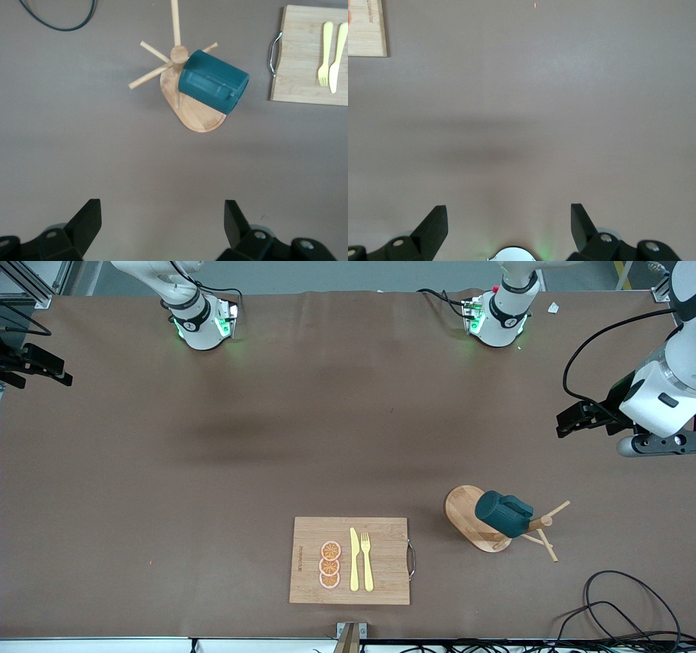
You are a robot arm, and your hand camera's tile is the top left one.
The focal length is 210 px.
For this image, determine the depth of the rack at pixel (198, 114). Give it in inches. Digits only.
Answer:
23.0
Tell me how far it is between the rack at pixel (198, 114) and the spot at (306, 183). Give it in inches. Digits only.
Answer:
15.5
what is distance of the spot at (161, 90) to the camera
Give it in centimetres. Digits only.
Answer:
58.1
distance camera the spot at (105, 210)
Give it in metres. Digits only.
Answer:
0.648
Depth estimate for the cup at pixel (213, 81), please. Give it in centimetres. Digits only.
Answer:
32.3
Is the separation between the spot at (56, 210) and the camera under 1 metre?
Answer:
yes
